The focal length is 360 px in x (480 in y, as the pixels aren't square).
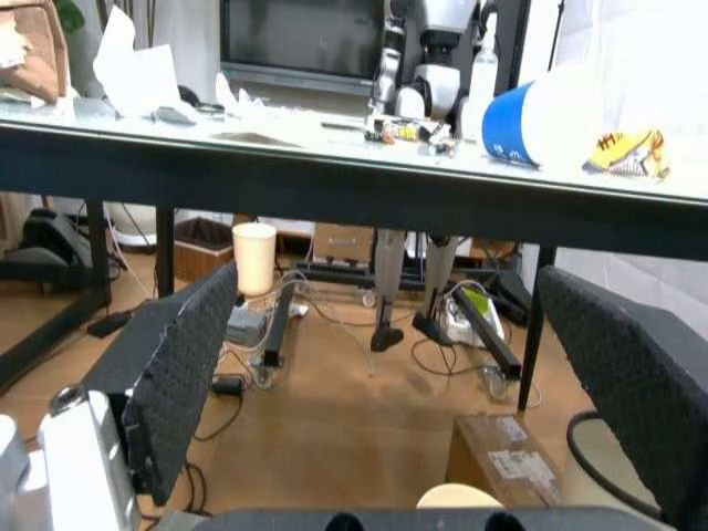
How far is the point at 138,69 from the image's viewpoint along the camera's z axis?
1.318 feet

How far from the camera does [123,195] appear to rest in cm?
31.0

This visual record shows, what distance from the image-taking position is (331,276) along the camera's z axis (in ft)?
6.693

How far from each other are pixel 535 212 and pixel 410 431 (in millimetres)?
1087

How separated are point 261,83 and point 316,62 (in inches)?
16.29

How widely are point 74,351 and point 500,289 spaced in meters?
2.114

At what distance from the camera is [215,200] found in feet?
1.024

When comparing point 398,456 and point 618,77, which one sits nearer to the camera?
point 398,456

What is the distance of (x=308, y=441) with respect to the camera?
3.921ft

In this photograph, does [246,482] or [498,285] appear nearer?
[246,482]

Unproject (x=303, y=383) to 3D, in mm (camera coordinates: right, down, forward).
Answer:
(-198, 358, 1451)

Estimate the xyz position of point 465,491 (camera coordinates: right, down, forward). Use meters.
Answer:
(0.239, 0.359, 0.753)

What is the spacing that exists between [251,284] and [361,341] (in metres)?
0.675

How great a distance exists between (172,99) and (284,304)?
4.137ft

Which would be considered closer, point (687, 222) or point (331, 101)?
point (687, 222)

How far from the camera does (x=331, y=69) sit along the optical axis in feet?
7.845

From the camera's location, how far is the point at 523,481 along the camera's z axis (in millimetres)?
856

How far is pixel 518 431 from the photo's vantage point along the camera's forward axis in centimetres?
100.4

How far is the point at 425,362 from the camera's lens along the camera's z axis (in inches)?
66.07

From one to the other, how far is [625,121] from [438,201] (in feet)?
5.642

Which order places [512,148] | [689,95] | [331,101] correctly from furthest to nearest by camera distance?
[331,101]
[689,95]
[512,148]

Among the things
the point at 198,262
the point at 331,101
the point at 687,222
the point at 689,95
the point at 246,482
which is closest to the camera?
the point at 687,222

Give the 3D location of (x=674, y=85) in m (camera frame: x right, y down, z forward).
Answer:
(1.205, -0.504, 1.333)
